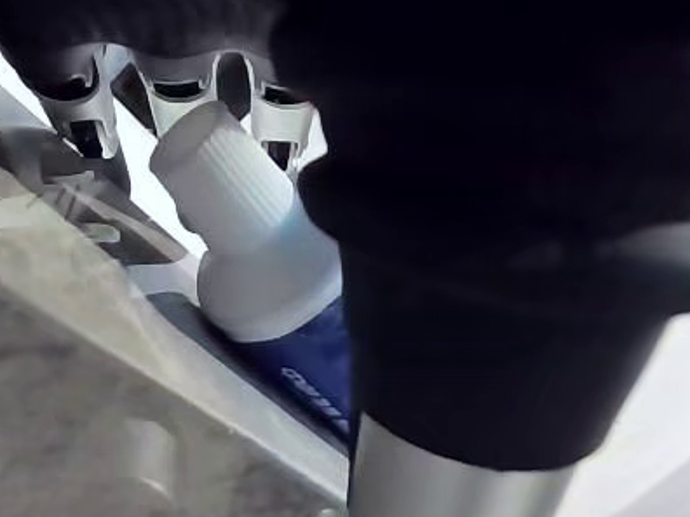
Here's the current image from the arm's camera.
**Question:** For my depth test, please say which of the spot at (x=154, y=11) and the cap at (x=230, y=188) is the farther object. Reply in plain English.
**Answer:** The cap at (x=230, y=188) is the more distant one.

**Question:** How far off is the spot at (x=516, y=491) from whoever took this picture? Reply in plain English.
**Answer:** 7.1 centimeters, roughly.

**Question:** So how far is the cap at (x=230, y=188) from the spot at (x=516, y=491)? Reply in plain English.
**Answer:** I'd say 8.3 centimeters.

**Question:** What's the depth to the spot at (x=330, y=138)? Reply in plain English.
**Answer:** 6.2 centimeters or so.

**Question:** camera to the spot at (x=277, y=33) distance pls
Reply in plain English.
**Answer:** 6.2 centimeters.

